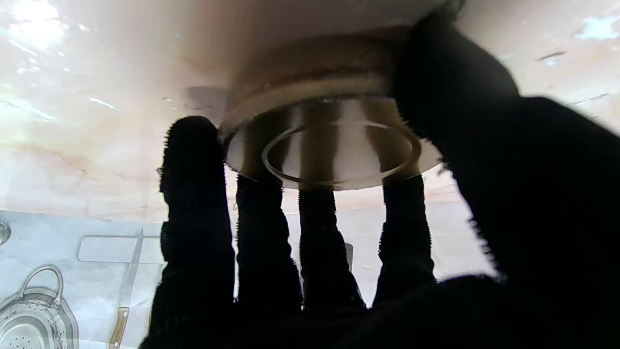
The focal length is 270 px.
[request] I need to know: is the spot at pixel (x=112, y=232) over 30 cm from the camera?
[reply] yes
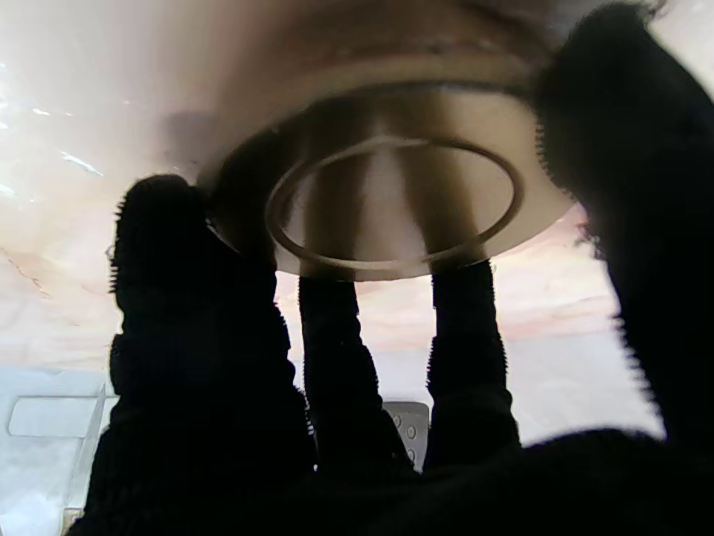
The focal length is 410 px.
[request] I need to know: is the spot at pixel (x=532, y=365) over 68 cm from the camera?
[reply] no
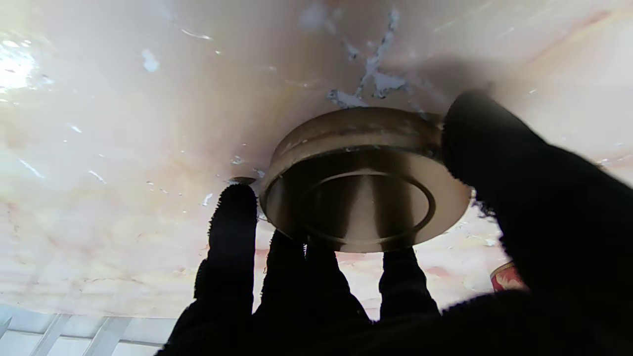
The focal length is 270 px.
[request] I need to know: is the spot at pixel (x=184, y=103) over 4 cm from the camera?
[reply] yes
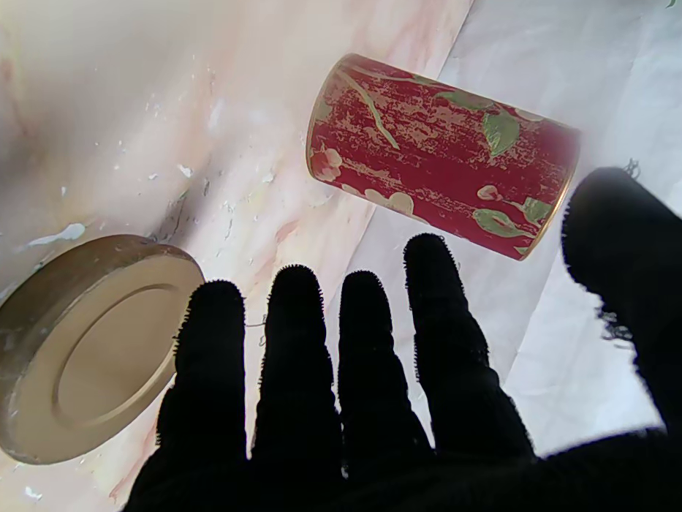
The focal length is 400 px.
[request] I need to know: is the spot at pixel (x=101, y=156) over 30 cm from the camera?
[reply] no
